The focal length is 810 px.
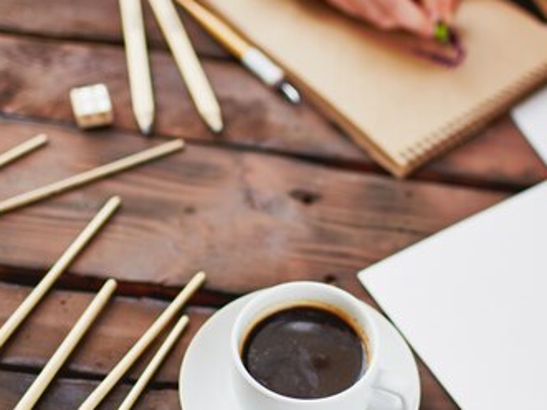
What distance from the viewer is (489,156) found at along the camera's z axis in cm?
83

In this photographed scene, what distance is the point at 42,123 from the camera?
828mm

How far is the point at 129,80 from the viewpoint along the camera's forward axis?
871 millimetres

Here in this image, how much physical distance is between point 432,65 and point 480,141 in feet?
0.36

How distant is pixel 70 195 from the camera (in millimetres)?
763

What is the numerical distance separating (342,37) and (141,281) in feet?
1.28

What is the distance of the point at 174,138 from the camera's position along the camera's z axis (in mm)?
825

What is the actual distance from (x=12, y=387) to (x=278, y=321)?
21cm

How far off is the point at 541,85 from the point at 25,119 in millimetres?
552

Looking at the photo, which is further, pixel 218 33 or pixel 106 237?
pixel 218 33

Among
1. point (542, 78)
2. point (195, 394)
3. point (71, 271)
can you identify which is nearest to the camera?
point (195, 394)

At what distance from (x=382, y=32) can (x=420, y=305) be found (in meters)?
0.37

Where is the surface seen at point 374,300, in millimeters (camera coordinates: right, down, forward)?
(87, 82, 692)

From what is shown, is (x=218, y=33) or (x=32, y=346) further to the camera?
(x=218, y=33)

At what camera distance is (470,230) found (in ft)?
2.47

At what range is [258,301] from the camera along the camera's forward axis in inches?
23.1

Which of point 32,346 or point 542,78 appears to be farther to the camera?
point 542,78

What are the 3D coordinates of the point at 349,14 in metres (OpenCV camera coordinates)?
(0.09, -0.22, 0.95)

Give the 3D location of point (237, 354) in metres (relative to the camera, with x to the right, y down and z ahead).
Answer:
(-0.02, 0.10, 0.55)

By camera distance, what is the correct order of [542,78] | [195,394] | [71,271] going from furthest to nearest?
1. [542,78]
2. [71,271]
3. [195,394]

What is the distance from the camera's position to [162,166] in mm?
797

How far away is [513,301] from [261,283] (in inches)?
8.8

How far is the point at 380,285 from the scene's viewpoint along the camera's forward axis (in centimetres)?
70
